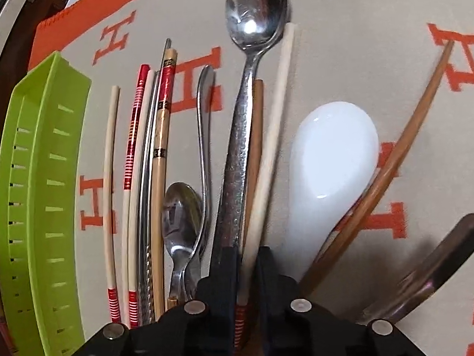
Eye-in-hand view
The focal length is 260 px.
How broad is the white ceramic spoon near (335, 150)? 3 cm
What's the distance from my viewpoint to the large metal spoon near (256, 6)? 12 cm
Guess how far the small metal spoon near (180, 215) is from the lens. 13 cm
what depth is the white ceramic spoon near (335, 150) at 11 cm
